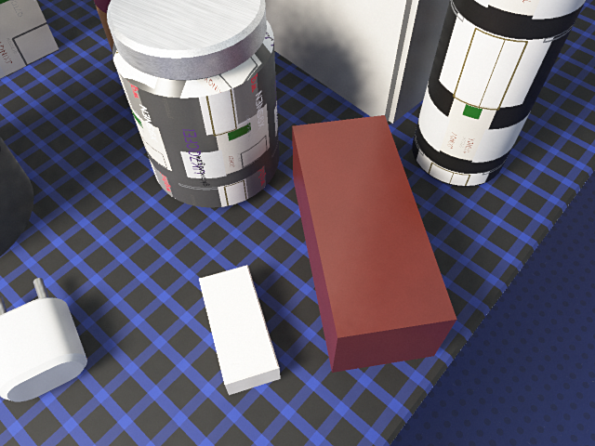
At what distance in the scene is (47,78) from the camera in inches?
13.78

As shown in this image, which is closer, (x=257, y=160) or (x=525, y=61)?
(x=525, y=61)

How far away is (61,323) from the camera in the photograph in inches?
9.12

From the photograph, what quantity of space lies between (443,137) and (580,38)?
182 mm

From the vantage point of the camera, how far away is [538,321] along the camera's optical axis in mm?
1048

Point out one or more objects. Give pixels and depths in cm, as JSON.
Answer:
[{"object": "jar", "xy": [201, 94], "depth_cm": 21.8}, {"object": "block", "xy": [367, 246], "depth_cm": 22.7}]

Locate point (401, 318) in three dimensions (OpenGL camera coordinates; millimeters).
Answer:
(41, -38, -209)

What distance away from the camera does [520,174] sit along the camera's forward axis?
304 millimetres

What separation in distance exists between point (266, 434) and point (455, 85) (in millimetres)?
179

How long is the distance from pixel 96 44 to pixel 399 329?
0.970ft

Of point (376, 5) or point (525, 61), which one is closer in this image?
point (525, 61)

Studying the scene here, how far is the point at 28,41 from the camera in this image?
0.346 m

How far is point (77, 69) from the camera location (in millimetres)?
355

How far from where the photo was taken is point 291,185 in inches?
11.80

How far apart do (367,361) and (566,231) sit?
3.573ft

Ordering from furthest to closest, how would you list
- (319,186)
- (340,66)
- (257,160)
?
(340,66) → (257,160) → (319,186)

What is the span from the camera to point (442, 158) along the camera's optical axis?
28.2 centimetres

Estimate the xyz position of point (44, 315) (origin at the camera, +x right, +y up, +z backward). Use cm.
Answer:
(-11.1, -4.1, -23.1)
